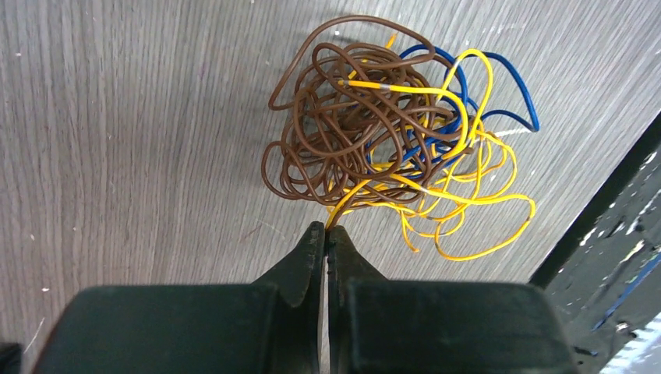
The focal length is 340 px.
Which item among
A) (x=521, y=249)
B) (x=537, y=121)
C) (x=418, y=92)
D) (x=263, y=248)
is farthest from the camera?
(x=521, y=249)

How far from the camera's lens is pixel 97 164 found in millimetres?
158

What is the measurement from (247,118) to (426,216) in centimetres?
11.0

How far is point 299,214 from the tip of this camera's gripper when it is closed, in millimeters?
36

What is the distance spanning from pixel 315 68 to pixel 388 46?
34 millimetres

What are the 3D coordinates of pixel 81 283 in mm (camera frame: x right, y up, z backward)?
(-141, -53, -189)

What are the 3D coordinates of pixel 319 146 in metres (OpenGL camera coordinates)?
(-0.004, 0.018, -0.144)

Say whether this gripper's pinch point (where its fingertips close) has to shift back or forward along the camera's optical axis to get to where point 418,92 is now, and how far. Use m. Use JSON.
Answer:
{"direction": "back", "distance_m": 0.022}

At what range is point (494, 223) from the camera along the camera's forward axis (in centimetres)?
19.9

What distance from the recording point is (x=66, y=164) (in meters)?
0.16

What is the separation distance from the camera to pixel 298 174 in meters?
0.17

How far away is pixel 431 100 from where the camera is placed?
0.13 meters

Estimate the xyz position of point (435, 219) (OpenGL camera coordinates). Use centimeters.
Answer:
(5.9, -1.7, -19.0)

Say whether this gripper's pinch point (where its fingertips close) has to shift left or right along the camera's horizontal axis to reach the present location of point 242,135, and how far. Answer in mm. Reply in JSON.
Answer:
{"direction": "left", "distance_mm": 39}

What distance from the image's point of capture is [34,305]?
0.19m

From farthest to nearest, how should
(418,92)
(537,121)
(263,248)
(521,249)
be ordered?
(521,249)
(263,248)
(537,121)
(418,92)

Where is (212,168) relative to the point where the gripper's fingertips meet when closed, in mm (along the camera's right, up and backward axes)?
(-55, 28, -15)

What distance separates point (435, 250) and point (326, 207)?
7.5cm

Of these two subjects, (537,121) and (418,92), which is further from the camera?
(537,121)

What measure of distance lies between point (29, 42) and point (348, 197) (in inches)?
5.54

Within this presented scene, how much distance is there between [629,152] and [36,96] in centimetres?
29.6

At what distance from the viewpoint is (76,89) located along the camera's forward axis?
0.465 ft

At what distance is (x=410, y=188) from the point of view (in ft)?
0.49

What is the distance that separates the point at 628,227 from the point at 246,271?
0.24 meters

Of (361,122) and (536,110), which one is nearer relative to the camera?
(361,122)

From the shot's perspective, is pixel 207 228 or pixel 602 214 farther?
pixel 602 214

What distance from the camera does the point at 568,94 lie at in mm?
165
